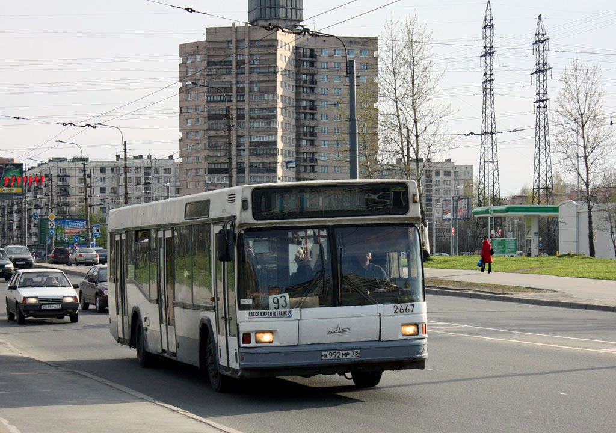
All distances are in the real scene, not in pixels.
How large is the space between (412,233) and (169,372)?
546 cm

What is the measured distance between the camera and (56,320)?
81.8 ft

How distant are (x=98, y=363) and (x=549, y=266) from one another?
1231 inches

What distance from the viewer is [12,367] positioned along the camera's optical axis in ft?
42.6

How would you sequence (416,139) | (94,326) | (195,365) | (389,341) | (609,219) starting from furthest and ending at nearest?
(609,219)
(416,139)
(94,326)
(195,365)
(389,341)

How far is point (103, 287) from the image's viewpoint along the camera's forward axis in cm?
2720

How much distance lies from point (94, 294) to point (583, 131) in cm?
3927

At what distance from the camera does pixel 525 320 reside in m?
20.0

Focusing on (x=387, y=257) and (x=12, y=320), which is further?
(x=12, y=320)

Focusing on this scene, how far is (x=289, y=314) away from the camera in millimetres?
9195

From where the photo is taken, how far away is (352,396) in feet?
33.0

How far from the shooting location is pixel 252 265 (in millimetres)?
9375

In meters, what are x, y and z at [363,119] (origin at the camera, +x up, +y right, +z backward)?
(6.11, 3.52, -52.56)

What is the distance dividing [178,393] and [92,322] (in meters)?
13.8

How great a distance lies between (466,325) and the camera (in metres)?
19.2

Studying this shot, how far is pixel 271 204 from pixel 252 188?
0.28 m

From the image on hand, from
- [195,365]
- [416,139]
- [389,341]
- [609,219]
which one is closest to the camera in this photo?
[389,341]

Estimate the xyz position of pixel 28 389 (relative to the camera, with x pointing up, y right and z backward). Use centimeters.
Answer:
(-218, -352, -1045)

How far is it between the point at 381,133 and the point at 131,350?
3653cm

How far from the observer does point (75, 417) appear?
829 centimetres

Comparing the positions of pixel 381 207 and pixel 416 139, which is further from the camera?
pixel 416 139

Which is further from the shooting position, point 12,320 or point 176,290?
point 12,320

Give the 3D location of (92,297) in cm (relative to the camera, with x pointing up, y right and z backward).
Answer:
(-277, -734, -2825)
